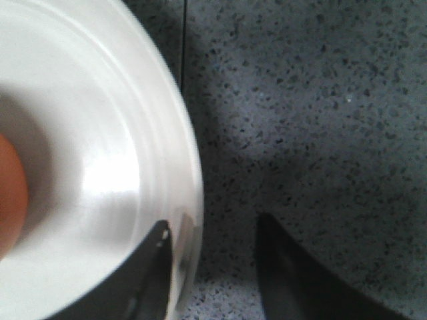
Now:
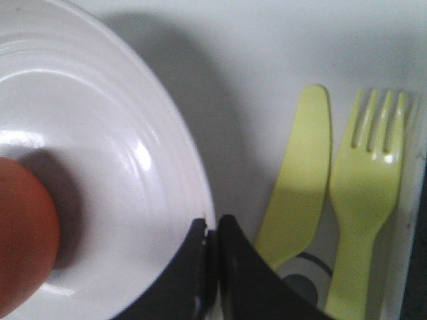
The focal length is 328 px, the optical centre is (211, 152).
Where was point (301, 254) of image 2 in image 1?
out of view
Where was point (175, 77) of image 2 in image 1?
out of view
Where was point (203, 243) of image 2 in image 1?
on the gripper
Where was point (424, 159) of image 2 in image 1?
out of view
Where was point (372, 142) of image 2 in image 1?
out of view
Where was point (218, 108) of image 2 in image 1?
out of view
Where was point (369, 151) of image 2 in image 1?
out of view
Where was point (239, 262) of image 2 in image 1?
on the gripper
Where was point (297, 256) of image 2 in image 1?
out of view
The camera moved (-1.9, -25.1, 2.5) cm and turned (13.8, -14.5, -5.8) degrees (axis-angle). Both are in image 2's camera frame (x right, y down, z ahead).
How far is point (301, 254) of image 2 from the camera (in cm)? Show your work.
Match in image 1: out of view, so can't triangulate
Depth ≈ 14.0 cm
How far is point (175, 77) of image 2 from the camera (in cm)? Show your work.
Match in image 1: out of view, so can't triangulate
Depth ≈ 17.4 cm
